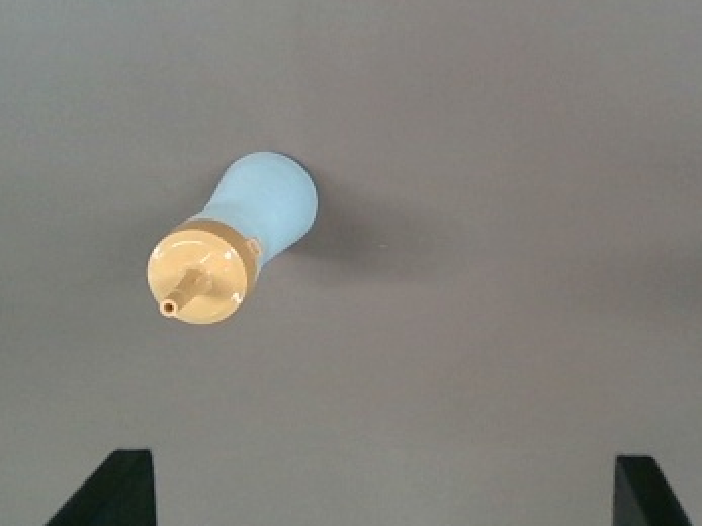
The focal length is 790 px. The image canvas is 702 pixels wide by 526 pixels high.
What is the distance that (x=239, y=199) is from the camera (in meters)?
0.475

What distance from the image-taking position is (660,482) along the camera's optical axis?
0.438ft

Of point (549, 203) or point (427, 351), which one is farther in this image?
point (427, 351)

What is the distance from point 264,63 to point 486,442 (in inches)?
12.95

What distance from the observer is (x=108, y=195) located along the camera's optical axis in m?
0.584

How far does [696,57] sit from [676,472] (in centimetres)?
32.0

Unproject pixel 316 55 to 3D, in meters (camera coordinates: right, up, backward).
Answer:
(-0.023, 0.141, -0.529)

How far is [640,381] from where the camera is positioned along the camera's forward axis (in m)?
0.578

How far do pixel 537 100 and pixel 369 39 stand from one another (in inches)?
4.78

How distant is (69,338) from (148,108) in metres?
0.193

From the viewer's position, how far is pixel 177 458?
0.653m

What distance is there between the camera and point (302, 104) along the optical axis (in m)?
0.541

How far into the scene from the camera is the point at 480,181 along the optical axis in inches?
21.35

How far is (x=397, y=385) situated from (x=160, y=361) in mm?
181

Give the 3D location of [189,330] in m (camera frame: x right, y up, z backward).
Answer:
(-0.120, -0.049, -0.613)

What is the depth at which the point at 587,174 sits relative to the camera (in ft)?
1.739

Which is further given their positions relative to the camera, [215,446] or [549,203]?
[215,446]

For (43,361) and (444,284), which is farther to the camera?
(43,361)

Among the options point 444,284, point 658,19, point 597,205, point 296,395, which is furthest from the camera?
point 296,395

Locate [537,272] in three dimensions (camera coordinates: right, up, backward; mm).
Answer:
(135, -7, -560)

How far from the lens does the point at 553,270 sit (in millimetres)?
558

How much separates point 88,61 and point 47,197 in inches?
4.16

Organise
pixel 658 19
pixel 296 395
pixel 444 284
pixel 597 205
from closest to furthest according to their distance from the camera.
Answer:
pixel 658 19 → pixel 597 205 → pixel 444 284 → pixel 296 395
